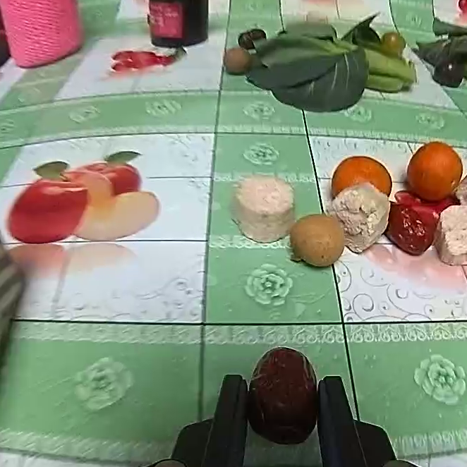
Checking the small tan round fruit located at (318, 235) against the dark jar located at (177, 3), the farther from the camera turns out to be the dark jar.
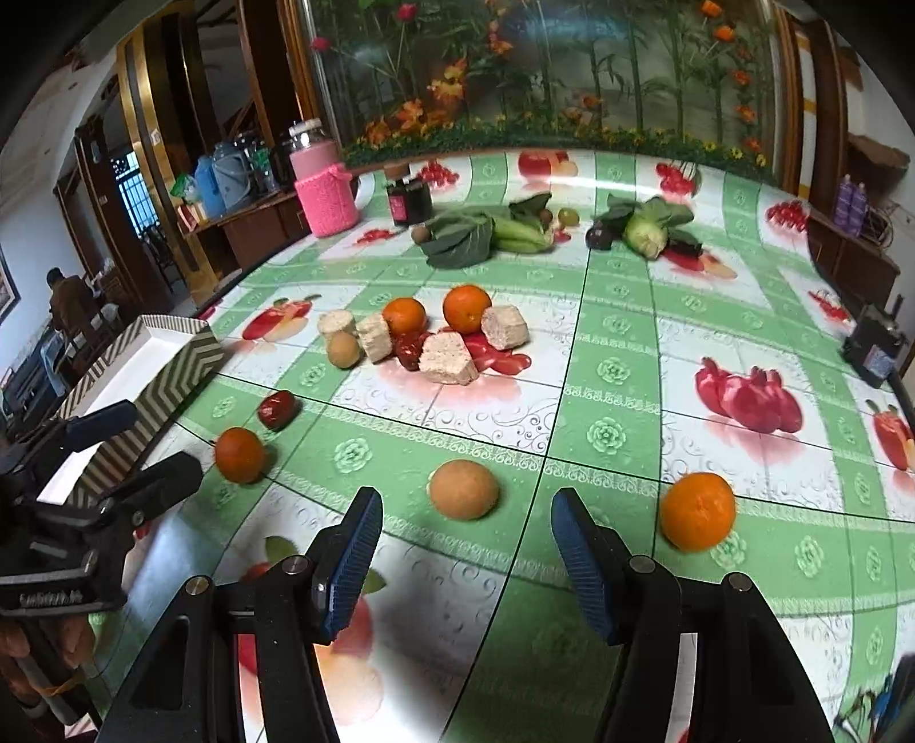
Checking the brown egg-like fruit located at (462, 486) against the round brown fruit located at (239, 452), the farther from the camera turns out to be the round brown fruit.
